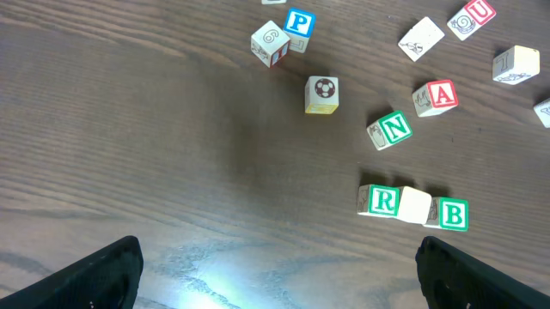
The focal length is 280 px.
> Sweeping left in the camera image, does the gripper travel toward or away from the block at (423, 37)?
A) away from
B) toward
A
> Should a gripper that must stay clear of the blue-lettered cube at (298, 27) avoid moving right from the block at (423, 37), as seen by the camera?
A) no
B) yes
A
